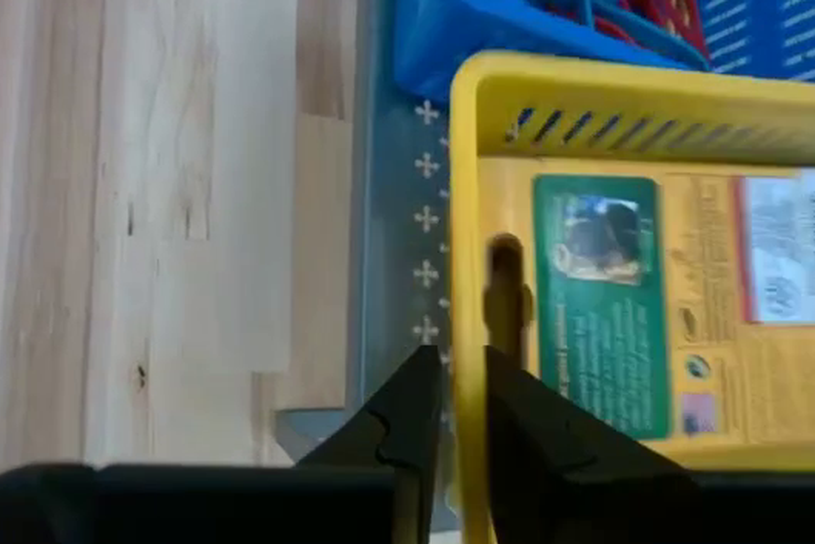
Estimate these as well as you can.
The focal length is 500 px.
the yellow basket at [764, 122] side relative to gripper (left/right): right
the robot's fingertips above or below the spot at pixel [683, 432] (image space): above
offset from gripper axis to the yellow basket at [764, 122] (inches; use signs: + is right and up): (3.1, 1.9)
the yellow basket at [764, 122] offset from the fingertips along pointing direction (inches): 1.3
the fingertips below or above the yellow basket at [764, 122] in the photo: below
